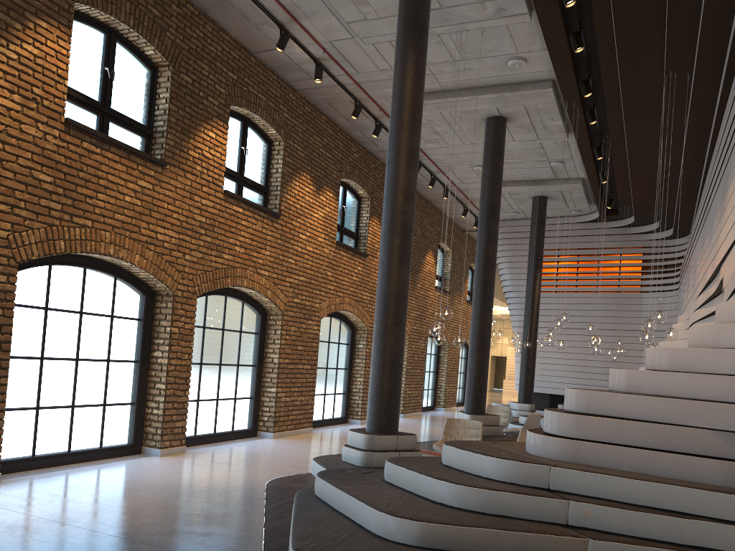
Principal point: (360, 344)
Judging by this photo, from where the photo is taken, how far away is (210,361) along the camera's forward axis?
1000 centimetres

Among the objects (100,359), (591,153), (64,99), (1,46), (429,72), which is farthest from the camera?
(591,153)

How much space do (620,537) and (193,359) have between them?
7.09 m

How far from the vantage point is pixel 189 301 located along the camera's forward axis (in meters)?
8.87

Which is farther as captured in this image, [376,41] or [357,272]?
[357,272]

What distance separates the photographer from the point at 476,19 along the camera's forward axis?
8.14m

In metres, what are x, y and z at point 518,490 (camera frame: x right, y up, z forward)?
(1.07, -0.99, 4.28)

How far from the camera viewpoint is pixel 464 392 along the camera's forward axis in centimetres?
2421

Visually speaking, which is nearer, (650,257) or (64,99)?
(64,99)

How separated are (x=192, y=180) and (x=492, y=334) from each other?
6.59m

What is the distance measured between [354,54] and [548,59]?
9.45 ft

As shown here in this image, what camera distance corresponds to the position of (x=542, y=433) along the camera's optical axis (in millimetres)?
4890

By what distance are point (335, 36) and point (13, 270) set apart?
18.3ft

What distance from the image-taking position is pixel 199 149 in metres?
8.91

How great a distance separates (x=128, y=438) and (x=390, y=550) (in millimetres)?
5654

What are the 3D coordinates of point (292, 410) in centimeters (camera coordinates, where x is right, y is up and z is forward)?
(-125, -123, 1174)

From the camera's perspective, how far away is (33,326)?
707 centimetres

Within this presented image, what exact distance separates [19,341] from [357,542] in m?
4.88

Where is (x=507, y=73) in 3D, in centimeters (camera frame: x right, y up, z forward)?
(230, 422, 988)

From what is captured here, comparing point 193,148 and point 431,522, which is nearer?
point 431,522

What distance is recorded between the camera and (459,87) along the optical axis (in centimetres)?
1049

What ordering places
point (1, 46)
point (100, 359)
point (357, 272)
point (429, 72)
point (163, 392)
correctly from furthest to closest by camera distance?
point (357, 272), point (429, 72), point (163, 392), point (100, 359), point (1, 46)

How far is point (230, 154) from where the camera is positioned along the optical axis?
9997 mm
